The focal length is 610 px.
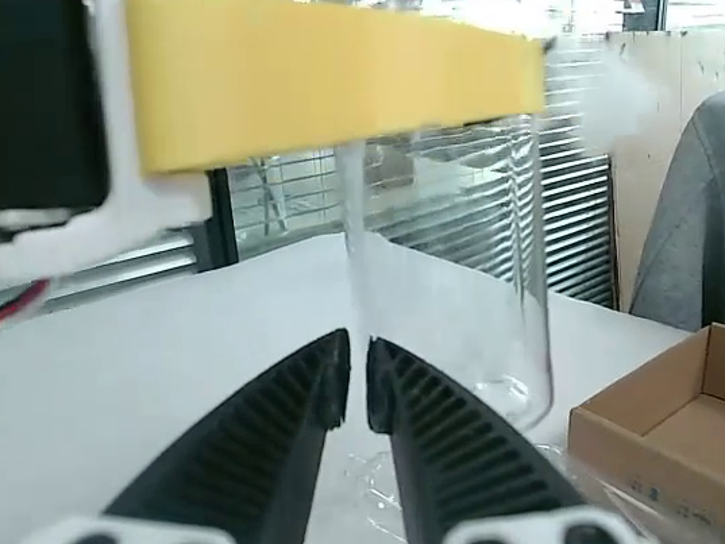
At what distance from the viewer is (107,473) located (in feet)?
1.306

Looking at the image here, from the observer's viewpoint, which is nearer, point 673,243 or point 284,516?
point 284,516

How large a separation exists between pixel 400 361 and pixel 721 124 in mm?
487

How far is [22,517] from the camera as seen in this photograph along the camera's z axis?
0.363 meters

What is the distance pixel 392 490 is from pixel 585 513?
0.298 metres

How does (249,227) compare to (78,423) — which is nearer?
(78,423)

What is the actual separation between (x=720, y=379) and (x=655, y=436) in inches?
2.99

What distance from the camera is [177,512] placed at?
0.278ft

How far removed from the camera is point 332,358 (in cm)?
13.0

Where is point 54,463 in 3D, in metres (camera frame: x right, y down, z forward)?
(-0.202, 0.126, 0.413)

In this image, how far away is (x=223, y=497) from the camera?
0.289 feet

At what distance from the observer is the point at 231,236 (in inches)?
32.67

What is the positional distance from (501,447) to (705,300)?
52.7 centimetres

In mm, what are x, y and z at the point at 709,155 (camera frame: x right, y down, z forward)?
(292, -98, 501)

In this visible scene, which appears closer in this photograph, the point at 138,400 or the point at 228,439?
the point at 228,439

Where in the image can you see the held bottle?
(471,277)

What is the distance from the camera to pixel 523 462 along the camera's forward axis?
93mm

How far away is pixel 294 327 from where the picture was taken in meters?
0.608
